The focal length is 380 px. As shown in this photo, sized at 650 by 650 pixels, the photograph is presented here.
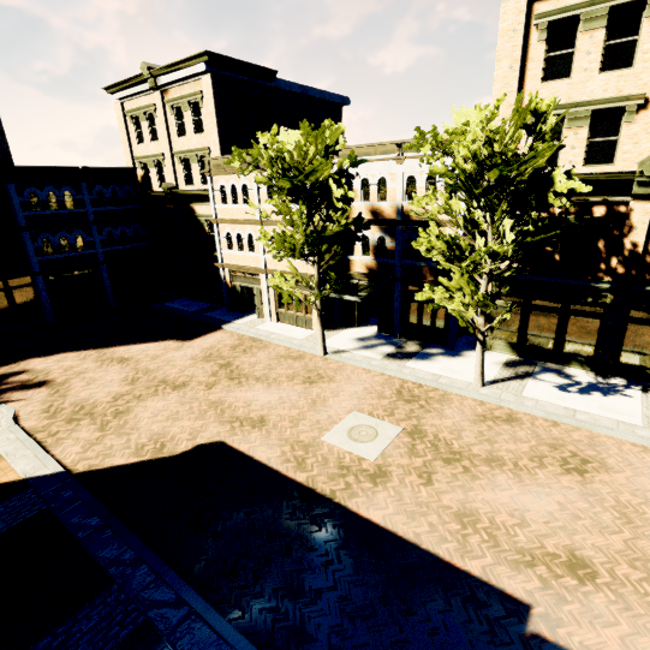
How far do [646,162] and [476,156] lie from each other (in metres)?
6.26

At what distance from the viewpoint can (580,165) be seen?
564 inches

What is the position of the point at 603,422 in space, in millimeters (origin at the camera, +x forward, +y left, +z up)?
(12816, -9500, -3318)

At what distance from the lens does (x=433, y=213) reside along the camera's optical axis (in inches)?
527

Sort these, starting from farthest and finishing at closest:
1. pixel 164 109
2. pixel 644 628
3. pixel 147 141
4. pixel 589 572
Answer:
pixel 147 141 → pixel 164 109 → pixel 589 572 → pixel 644 628

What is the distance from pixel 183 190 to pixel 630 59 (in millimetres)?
23580

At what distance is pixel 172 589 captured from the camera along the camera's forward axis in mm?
8145

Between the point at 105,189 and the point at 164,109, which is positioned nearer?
the point at 164,109

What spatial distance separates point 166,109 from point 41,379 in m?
18.3

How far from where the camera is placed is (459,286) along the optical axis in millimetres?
14227

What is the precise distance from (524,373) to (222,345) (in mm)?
15096

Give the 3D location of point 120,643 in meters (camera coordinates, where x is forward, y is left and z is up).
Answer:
(7.25, 3.81, -5.97)

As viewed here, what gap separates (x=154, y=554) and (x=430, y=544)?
21.1ft

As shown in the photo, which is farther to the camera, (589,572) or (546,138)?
(546,138)

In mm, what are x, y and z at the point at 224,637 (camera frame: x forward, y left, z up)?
(7195, 1877, -5851)

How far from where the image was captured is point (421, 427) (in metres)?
13.3

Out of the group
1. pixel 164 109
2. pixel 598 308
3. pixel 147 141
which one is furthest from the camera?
pixel 147 141

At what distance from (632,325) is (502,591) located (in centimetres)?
1223

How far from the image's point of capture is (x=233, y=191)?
76.0 feet

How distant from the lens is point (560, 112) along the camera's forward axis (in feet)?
46.2

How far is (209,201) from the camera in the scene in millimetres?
25627

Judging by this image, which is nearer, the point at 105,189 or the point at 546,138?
the point at 546,138

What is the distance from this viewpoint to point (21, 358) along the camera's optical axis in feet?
68.4
